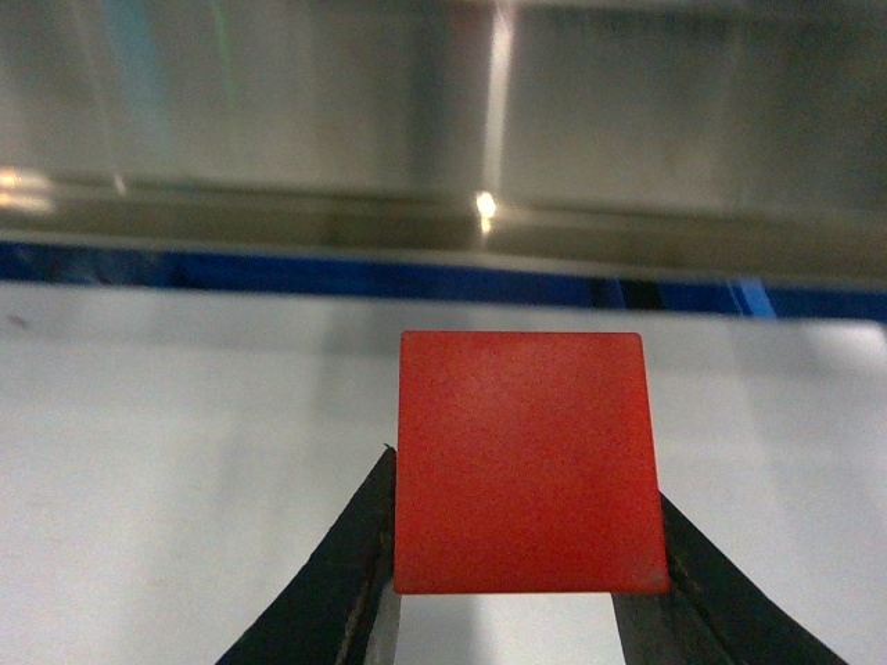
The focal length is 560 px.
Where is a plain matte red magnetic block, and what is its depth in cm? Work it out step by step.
Location: (528, 491)
Edges: (397, 462), (654, 462)
Apparent span = 654 − 397 = 257 px
Real span ≈ 3.5 cm
Depth = focal length × real span ÷ apparent span = 560 × 3.5 ÷ 257 = 7.6 cm
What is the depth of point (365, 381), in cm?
28.4
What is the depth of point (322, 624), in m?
0.061
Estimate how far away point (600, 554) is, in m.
0.072
